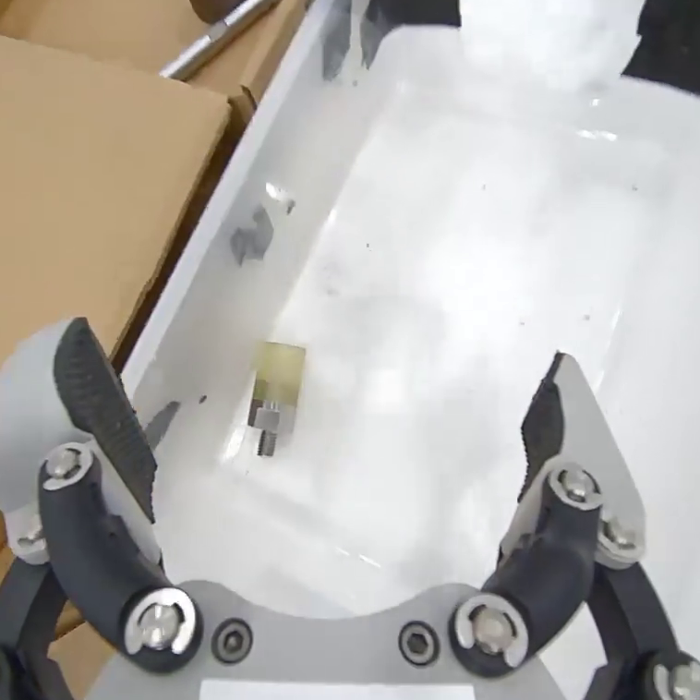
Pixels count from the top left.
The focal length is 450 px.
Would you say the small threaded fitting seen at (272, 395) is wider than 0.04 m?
no
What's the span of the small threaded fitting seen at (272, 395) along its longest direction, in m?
Maybe 0.058 m.
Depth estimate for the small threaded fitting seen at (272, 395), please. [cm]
Looks like 22.7 cm.
